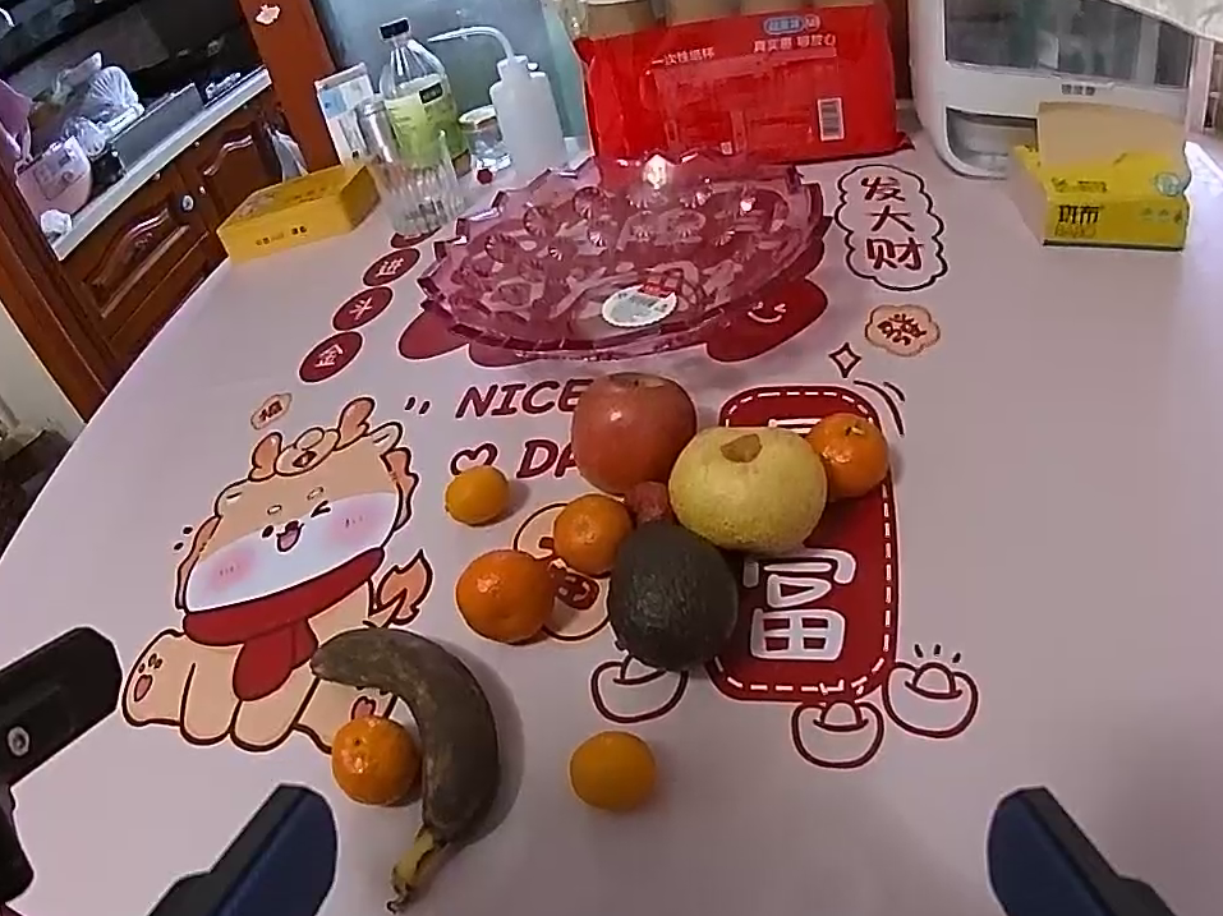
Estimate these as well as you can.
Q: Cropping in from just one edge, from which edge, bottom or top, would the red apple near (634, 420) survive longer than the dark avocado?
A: bottom
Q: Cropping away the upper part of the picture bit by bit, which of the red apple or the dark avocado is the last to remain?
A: the dark avocado
